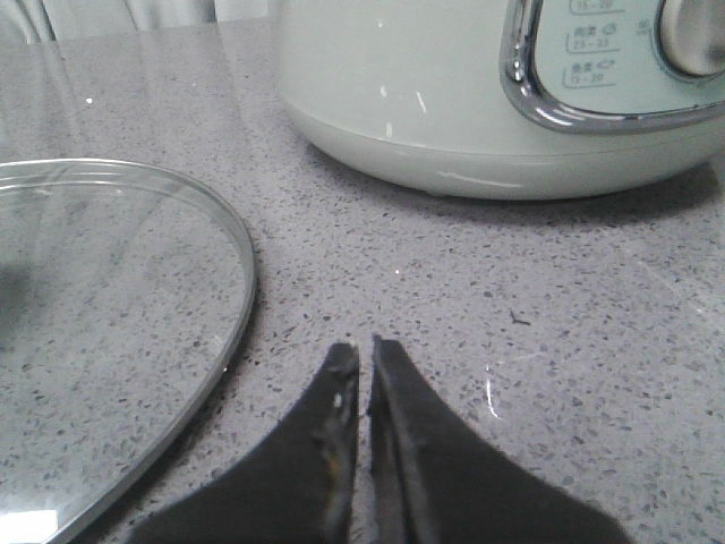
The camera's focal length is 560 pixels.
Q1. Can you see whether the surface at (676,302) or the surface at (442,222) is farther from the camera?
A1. surface at (442,222)

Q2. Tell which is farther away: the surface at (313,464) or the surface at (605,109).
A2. surface at (605,109)

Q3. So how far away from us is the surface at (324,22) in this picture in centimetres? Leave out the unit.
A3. 22.6

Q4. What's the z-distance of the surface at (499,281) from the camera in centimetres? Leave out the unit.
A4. 21.7

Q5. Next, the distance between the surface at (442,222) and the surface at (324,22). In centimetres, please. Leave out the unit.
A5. 9.9

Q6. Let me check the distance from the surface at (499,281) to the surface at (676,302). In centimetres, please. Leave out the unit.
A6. 6.2

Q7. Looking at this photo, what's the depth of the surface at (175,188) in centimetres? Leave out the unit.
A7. 29.7

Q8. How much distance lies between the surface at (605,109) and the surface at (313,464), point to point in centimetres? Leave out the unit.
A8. 17.5

